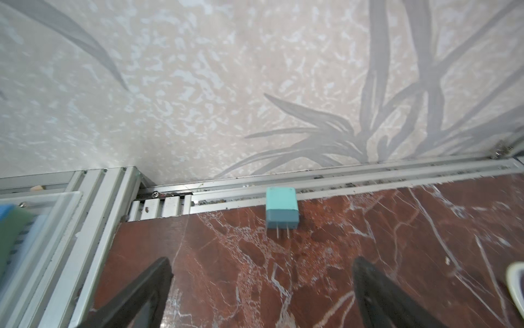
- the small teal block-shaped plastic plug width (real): 4.1 centimeters
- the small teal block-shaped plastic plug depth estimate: 24.4 centimeters
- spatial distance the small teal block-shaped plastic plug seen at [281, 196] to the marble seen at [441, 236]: 21.8 centimeters
